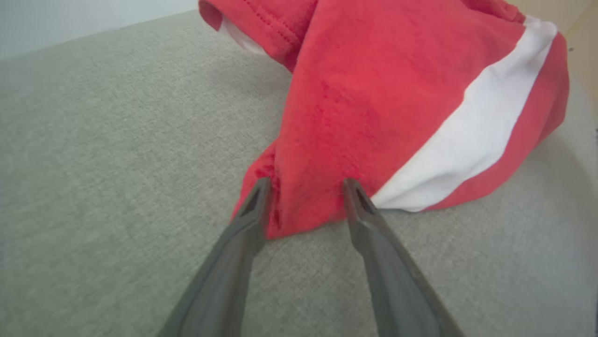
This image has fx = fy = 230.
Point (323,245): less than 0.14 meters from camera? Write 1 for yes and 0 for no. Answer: 1
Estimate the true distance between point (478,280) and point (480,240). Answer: 0.025 meters
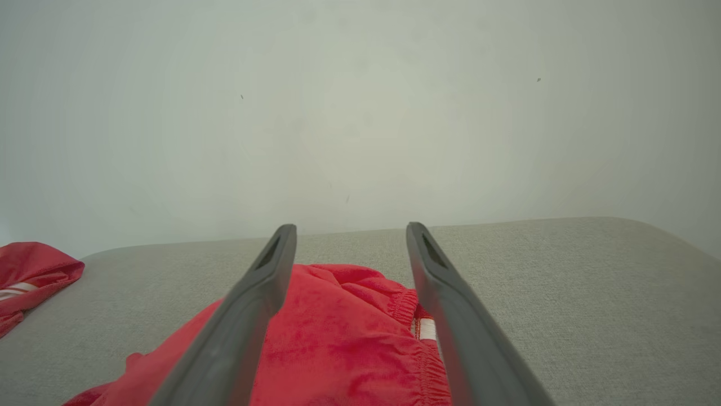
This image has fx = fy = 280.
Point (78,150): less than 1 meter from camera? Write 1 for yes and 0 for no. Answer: 1
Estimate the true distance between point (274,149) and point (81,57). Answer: 0.472 meters
